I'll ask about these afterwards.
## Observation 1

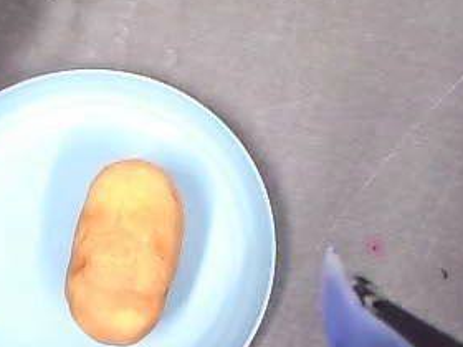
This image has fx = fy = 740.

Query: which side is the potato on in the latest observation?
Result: Left
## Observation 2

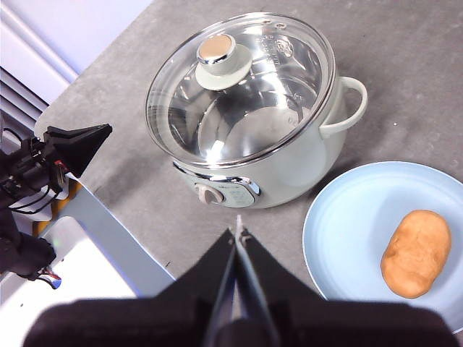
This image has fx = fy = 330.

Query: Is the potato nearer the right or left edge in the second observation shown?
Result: Right
